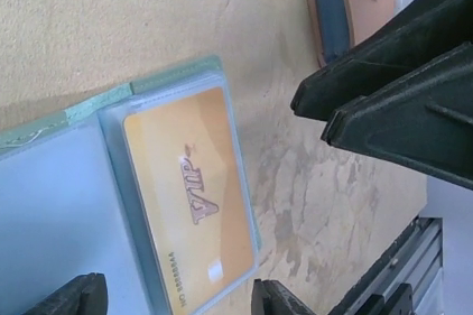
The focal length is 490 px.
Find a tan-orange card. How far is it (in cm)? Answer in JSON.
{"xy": [181, 137], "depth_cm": 19.0}
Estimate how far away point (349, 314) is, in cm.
41.0
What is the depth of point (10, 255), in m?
0.135
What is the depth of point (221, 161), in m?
0.208
